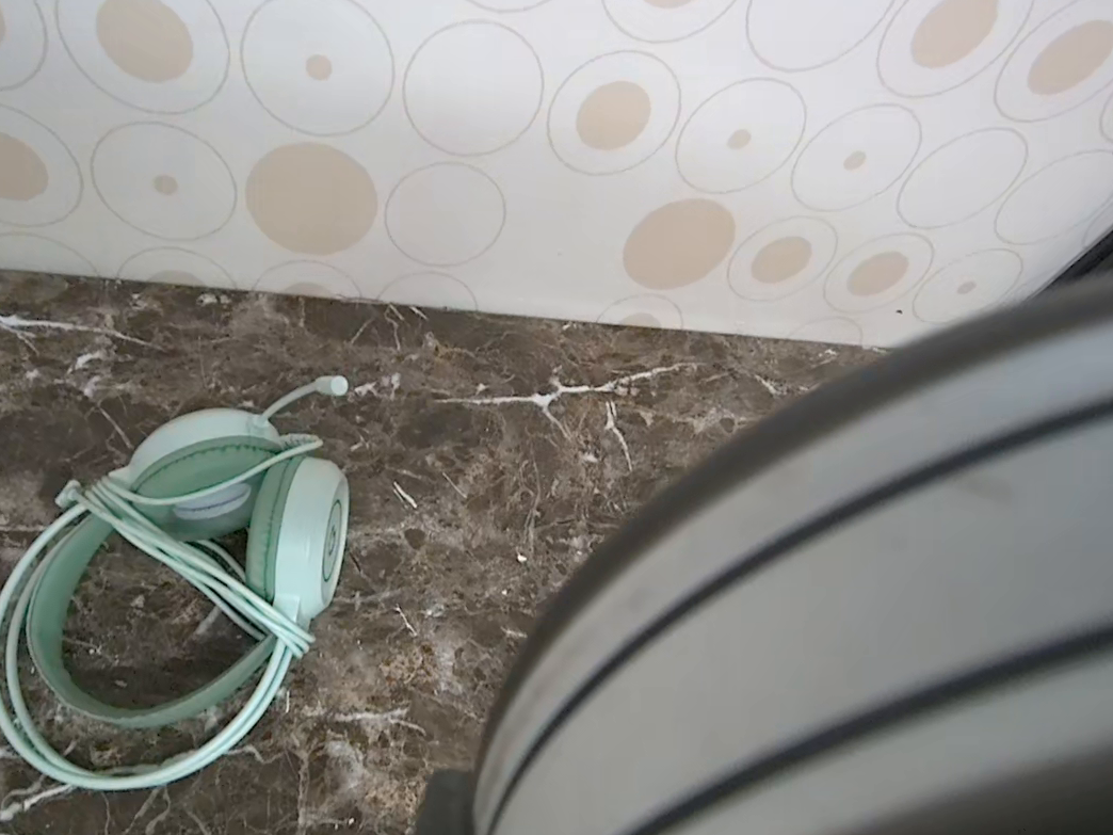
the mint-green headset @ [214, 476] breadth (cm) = 19
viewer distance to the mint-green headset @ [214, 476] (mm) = 446
